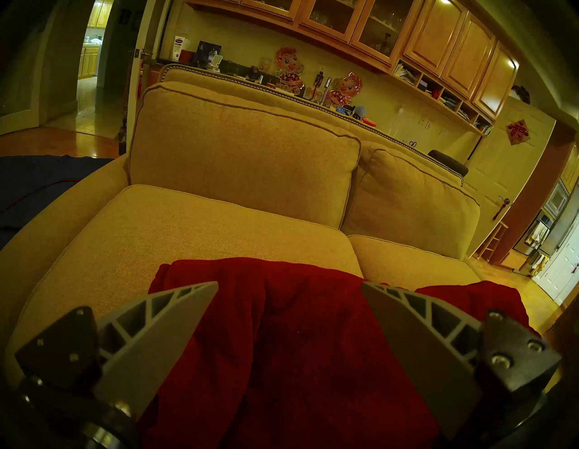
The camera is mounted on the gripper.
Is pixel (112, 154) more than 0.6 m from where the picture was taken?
yes
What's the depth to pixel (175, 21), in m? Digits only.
1.46
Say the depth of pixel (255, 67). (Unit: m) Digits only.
1.78
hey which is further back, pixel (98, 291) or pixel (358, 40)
pixel (358, 40)
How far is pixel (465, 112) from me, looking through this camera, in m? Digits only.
1.87
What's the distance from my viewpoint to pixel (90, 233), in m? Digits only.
0.33
